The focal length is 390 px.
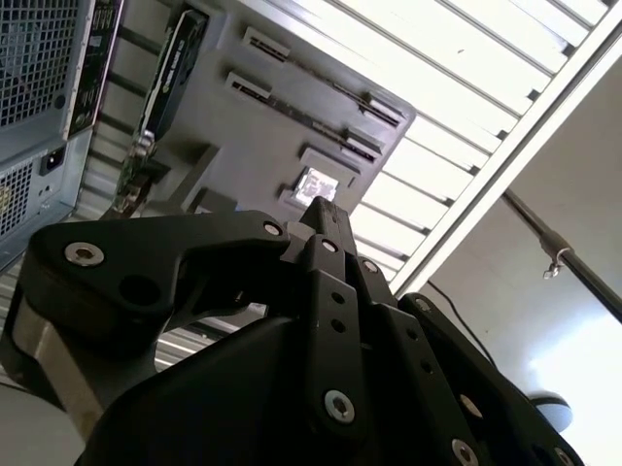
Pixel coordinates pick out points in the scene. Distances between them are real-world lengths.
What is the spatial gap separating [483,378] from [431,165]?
0.31 metres

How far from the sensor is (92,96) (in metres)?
0.32

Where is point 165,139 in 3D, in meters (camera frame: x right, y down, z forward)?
(-0.133, -0.086, 0.354)

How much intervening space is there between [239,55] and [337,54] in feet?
0.27

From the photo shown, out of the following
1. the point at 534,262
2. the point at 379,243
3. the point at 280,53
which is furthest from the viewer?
the point at 534,262

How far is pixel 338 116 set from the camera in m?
0.34

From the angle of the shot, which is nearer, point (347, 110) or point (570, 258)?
point (347, 110)

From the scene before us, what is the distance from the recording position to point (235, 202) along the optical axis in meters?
0.38

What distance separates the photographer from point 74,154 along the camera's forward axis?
0.35 meters

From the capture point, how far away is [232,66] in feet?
1.04

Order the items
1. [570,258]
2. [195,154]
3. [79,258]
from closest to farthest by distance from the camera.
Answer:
1. [79,258]
2. [195,154]
3. [570,258]

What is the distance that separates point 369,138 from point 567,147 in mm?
1121

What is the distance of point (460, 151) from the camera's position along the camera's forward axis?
364 mm

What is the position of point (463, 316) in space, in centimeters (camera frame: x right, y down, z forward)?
(62.2, 34.2, 155.7)

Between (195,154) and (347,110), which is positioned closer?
(347,110)

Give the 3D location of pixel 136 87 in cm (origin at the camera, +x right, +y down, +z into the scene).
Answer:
(-15.4, -12.8, 33.8)

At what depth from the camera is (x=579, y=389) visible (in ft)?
5.98

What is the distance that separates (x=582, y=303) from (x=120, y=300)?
1.88 m

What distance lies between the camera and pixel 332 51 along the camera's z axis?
0.32 meters

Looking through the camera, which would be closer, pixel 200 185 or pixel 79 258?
pixel 79 258

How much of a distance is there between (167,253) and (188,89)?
0.952ft

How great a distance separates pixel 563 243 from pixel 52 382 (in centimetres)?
60.4

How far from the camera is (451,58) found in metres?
0.32
